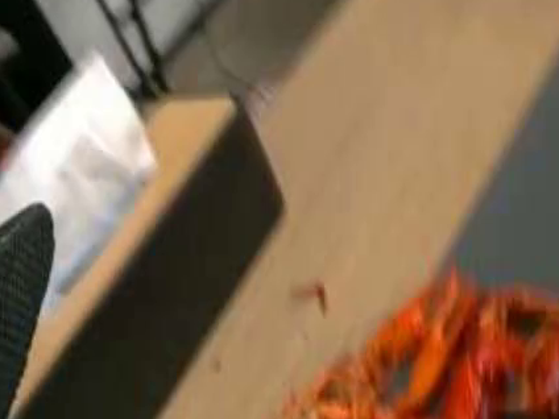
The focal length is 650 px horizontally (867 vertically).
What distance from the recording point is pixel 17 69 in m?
2.36

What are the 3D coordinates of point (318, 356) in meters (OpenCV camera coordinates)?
(0.024, 0.069, 0.408)

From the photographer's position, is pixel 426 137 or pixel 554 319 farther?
pixel 426 137

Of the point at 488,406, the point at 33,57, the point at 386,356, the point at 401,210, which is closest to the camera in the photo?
the point at 488,406

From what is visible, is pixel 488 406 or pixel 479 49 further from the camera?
pixel 479 49

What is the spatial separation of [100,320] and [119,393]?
40 millimetres

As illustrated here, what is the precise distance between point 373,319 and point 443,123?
14.2 centimetres

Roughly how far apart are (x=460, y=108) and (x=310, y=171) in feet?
0.41

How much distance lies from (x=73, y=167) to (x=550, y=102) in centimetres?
32.4

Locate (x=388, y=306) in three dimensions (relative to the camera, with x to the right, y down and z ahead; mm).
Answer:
(67, 45, 404)

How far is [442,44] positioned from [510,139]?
130mm

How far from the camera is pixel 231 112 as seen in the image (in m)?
0.47

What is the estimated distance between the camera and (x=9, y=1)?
2.26 m

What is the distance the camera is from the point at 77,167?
0.42 metres

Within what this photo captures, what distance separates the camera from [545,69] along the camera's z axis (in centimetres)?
46.1

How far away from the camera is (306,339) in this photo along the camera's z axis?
422 millimetres

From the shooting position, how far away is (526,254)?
37.4 centimetres

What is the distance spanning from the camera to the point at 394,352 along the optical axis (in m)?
0.37

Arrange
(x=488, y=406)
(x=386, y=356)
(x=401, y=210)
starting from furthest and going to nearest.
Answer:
(x=401, y=210) > (x=386, y=356) > (x=488, y=406)

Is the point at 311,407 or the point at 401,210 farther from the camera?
the point at 401,210

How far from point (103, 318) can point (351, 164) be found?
211 mm

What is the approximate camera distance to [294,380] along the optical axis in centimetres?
40.6

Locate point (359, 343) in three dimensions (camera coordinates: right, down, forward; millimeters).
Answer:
(48, 61, 397)
